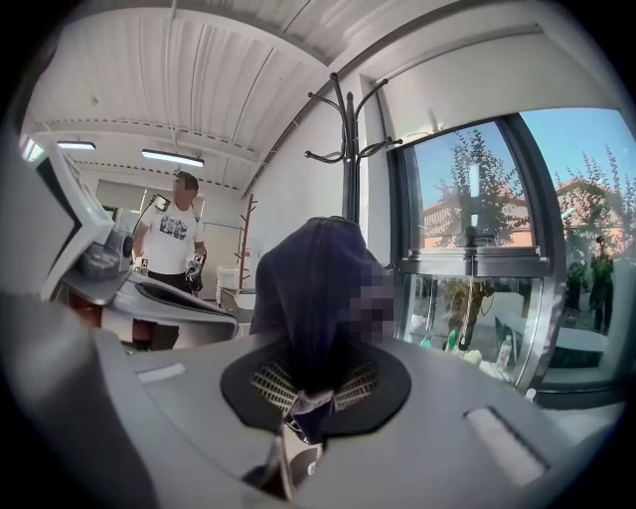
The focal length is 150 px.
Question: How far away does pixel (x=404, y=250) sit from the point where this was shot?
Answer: roughly 28.7 inches

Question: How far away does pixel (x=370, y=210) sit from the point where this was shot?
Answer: roughly 25.3 inches

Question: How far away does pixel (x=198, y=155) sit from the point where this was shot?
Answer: roughly 87.2 inches

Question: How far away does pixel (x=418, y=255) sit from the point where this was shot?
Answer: roughly 26.7 inches

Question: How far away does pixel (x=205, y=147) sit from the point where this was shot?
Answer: roughly 71.9 inches

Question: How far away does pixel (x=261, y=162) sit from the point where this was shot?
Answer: roughly 90.7 inches

